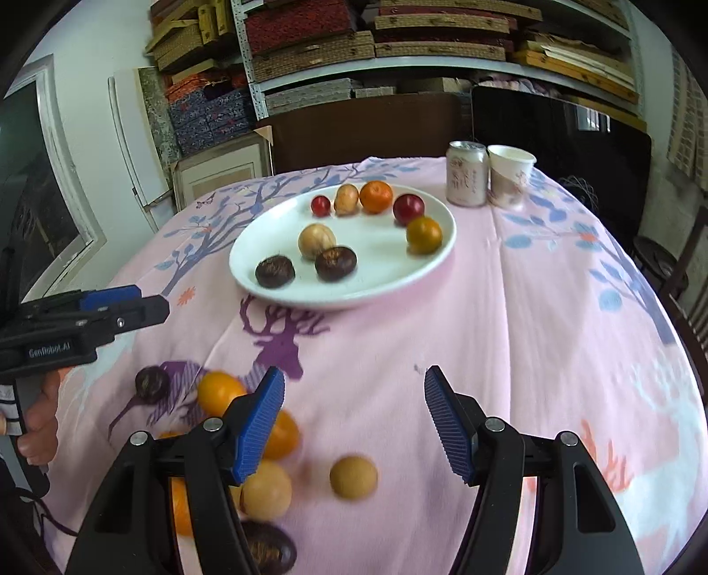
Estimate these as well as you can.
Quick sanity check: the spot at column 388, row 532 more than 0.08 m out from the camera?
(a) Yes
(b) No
a
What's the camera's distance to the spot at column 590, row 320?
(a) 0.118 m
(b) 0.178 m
b
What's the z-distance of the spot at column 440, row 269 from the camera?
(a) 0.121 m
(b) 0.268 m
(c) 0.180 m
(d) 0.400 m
b
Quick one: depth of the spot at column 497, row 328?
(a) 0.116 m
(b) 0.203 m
b
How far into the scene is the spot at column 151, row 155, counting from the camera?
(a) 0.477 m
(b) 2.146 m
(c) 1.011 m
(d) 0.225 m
c
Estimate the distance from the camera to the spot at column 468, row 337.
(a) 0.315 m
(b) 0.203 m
b
